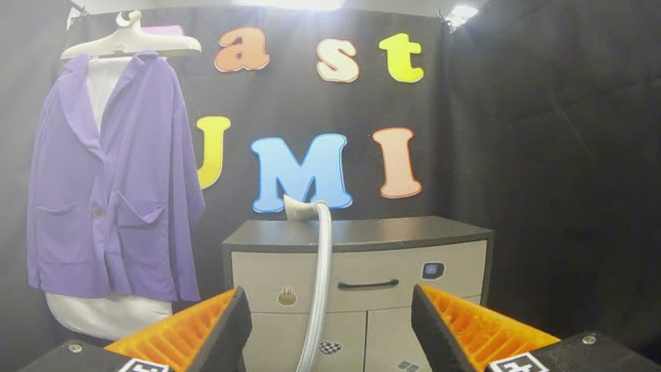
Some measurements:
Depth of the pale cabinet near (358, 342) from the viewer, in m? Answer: The range from the camera to the pale cabinet near (358, 342) is 0.609 m.
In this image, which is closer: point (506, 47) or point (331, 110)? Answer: In this photo, of point (506, 47) and point (331, 110), the one closer to the camera is point (506, 47).
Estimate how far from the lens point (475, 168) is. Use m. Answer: The depth of point (475, 168) is 1.113 m.
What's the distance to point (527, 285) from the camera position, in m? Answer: Along the camera's viewing axis, point (527, 285) is 0.855 m out.
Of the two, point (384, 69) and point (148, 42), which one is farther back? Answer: Of point (384, 69) and point (148, 42), the one with the larger depth is point (384, 69).
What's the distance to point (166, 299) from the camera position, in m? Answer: In this image, the depth of point (166, 299) is roughly 0.546 m.
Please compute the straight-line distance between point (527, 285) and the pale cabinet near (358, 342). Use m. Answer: The vector from point (527, 285) to the pale cabinet near (358, 342) has a length of 0.588 m.
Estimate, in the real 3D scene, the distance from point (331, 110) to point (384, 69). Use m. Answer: Between point (331, 110) and point (384, 69), the distance is 0.301 m.
